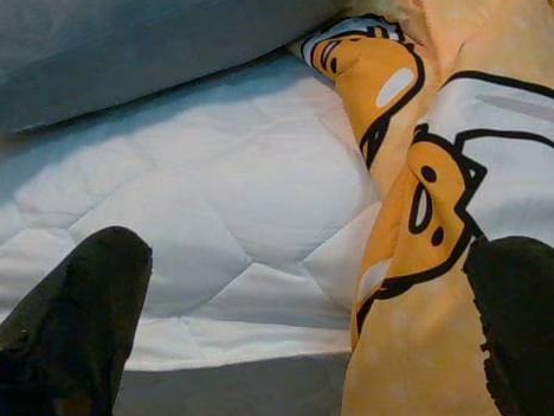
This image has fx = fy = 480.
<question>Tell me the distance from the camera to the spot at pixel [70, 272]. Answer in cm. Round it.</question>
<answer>8</answer>
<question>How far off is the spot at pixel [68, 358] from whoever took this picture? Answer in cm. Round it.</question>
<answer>7</answer>
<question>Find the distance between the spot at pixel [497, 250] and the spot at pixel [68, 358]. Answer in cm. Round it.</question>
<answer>8</answer>
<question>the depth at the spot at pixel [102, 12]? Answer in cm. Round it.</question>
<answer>34</answer>
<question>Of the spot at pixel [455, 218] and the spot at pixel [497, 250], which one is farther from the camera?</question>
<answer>spot at pixel [455, 218]</answer>
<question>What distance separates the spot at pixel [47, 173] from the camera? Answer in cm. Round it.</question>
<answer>38</answer>
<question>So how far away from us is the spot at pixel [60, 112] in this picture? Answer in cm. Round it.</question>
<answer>38</answer>
